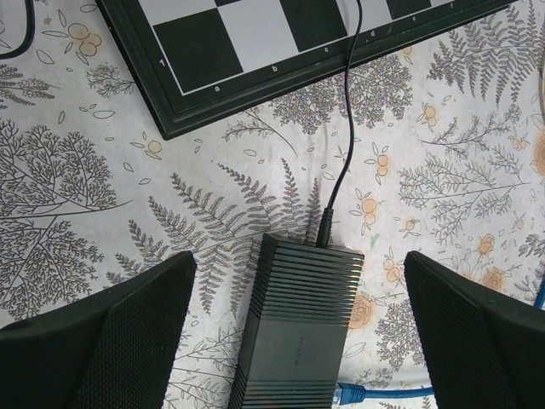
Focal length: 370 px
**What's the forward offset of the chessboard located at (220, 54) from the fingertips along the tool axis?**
10.5 cm

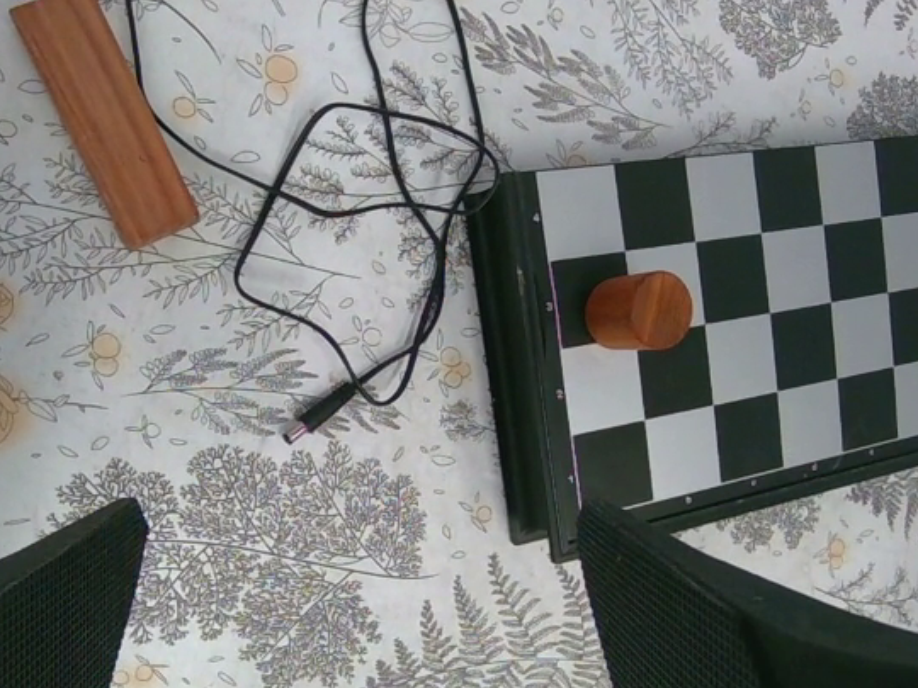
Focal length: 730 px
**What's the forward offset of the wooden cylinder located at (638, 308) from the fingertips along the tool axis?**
12.1 cm

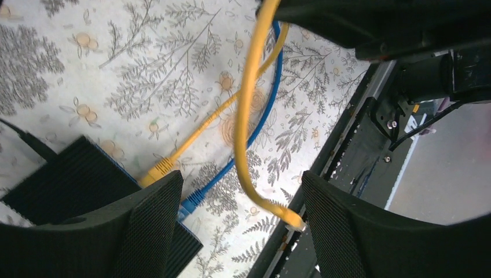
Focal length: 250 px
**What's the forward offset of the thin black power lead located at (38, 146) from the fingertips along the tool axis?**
3.4 cm

